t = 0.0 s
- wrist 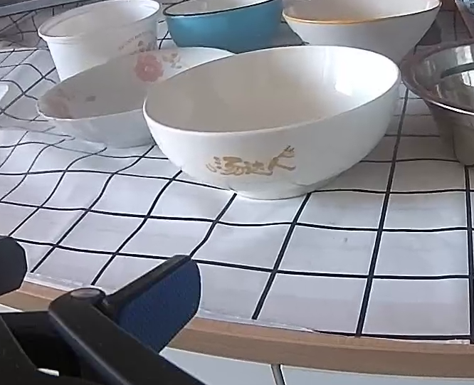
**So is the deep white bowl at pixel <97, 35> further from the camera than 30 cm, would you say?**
Yes

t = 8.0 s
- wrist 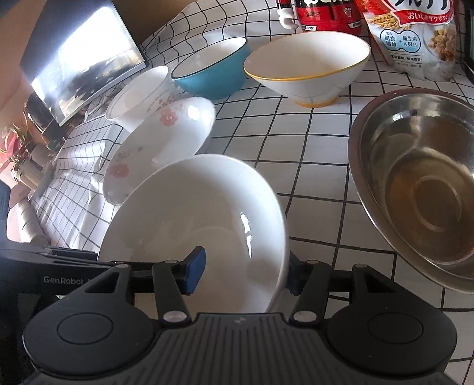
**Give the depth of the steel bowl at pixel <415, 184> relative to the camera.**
About 14.7 cm

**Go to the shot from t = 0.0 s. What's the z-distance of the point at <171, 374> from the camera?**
About 7.2 cm

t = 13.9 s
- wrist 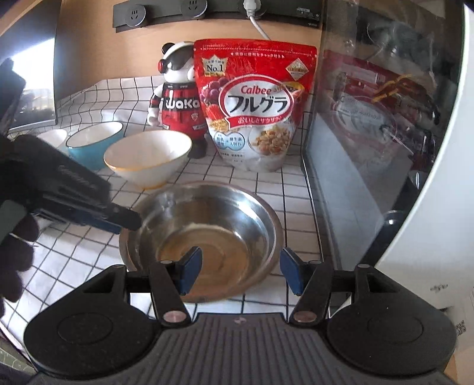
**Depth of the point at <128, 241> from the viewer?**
About 17.8 cm

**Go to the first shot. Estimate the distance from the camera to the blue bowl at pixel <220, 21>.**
About 53.1 cm

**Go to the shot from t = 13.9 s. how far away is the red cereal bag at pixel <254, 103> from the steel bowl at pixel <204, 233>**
About 25.3 cm

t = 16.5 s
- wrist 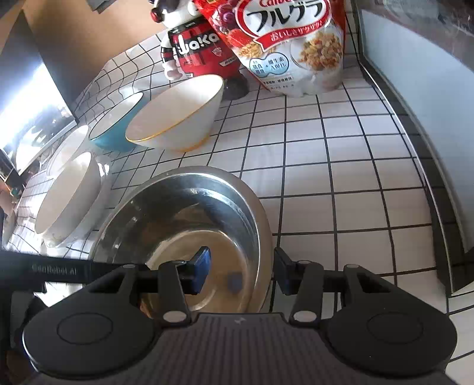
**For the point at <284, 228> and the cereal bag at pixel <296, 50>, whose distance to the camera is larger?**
The cereal bag at pixel <296, 50>

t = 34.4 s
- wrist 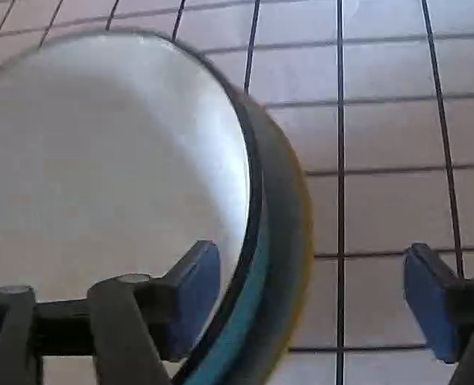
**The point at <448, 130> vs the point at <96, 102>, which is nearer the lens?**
The point at <96, 102>

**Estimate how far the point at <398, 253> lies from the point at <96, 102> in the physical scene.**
About 13.0 cm

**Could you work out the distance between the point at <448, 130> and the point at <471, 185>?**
About 3.0 cm

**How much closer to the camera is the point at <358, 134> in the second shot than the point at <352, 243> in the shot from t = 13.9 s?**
4.2 cm

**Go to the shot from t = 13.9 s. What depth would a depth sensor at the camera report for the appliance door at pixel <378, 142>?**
About 15.4 cm

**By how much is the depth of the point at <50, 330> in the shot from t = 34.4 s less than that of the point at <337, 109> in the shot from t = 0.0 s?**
28.4 cm

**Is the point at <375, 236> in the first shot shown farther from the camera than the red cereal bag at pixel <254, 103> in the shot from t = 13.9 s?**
No

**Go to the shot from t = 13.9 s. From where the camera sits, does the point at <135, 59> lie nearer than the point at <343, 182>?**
No

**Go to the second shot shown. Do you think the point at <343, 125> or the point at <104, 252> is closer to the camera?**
The point at <104, 252>

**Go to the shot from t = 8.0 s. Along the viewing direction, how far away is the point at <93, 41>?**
About 35.7 cm

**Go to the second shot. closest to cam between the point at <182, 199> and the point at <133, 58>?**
The point at <182, 199>

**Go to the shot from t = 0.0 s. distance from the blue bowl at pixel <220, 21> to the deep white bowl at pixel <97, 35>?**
About 12.9 cm

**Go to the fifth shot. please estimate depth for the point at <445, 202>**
About 21.8 cm

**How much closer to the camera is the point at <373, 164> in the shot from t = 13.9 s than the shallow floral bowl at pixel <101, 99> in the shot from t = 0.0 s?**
35.6 cm

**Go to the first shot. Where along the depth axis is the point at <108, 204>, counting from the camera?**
About 34.8 cm

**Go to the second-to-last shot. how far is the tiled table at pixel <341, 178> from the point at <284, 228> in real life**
About 7.4 cm

